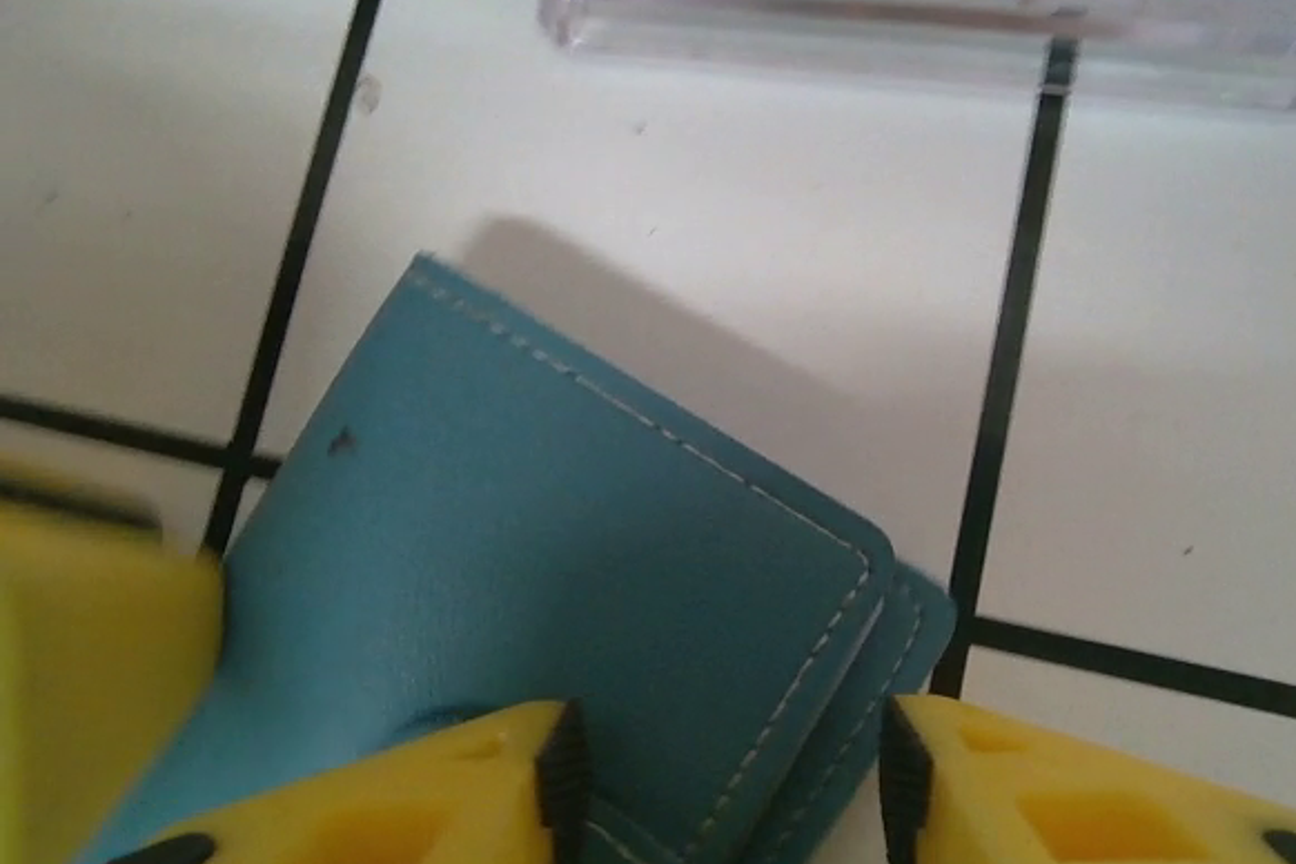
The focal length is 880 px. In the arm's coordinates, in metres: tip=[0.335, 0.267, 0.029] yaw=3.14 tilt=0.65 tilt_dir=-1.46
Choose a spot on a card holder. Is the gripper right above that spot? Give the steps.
Card holder: pixel (497, 524)
Where the gripper would land: (732, 743)
Error right in the image ~ -0.026 m
Error up in the image ~ 0.024 m
Image right, in the arm's axes = (cos(yaw), sin(yaw)) = (cos(3.14), sin(3.14)) = (-1.000, 0.002)
Image up, in the arm's axes = (-sin(yaw), cos(yaw)) = (-0.002, -1.000)
Move = error right * image right + error up * image up = -0.026 * (-1.000, 0.002) + 0.024 * (-0.002, -1.000) = (0.026, -0.024) m
Goal = tip + move = (0.335, 0.267) + (0.026, -0.024) = (0.361, 0.243) m
Distance to move = sqrt(0.026**2 + (-0.024)**2) = 0.035 m
Lined up (within 0.02 m)? 0.035 >= 0.02, so no
